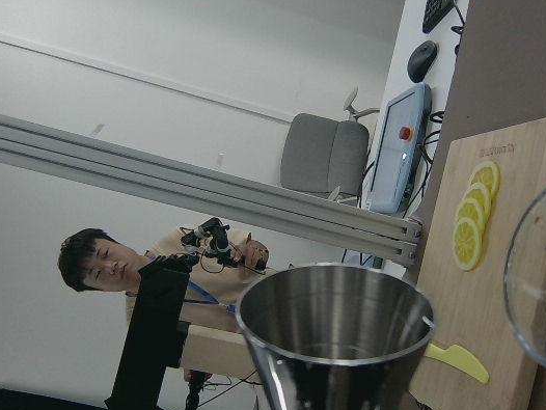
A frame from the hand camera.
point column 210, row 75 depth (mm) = 2642
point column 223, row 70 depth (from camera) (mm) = 2652
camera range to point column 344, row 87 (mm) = 2737
